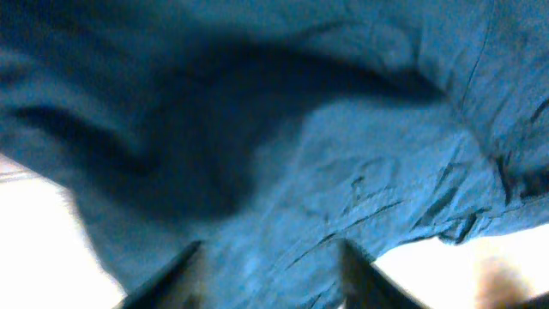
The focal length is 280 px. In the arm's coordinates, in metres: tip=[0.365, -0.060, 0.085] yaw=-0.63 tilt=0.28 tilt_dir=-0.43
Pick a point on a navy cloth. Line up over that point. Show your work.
Navy cloth: pixel (268, 128)
Going straight down, the gripper lands at: (235, 156)
Gap right in the picture ≈ 0.020 m
Gap up in the picture ≈ 0.016 m
Picture right, in the arm's axes = (cos(yaw), sin(yaw)) = (cos(-0.63), sin(-0.63)) = (0.808, -0.589)
Picture up, in the arm's axes = (-sin(yaw), cos(yaw)) = (0.589, 0.808)
Move = gap right * picture right + gap up * picture up = 0.020 * (0.808, -0.589) + 0.016 * (0.589, 0.808) = (0.026, 0.001) m
Target = tip + move = (0.365, -0.060) + (0.026, 0.001) = (0.391, -0.059) m
Distance to move = sqrt(0.026^2 + 0.001^2) = 0.026 m
Already lined up (within 0.02 m)? 0.026 >= 0.02, so no
